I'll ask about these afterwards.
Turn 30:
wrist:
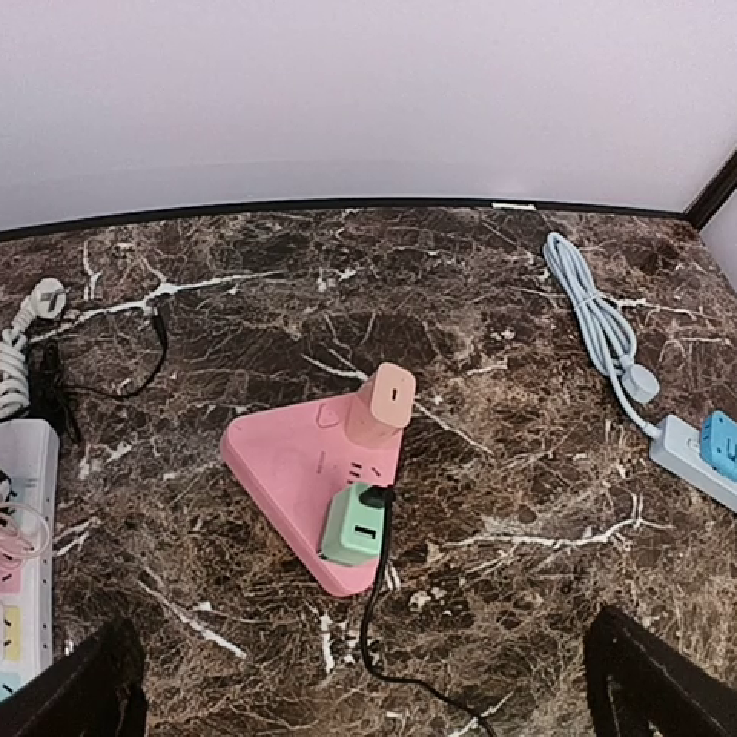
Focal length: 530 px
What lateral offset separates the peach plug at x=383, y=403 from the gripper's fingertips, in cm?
right 1.4 centimeters
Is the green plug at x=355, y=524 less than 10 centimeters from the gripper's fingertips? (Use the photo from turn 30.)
no
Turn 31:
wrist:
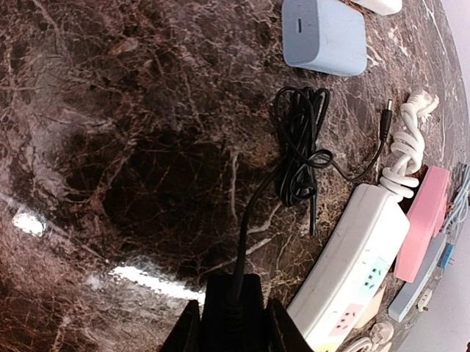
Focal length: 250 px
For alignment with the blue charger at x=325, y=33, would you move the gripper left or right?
right
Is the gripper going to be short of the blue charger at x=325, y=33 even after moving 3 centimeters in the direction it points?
yes
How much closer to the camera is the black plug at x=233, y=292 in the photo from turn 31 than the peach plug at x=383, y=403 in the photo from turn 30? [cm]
22.6 centimeters
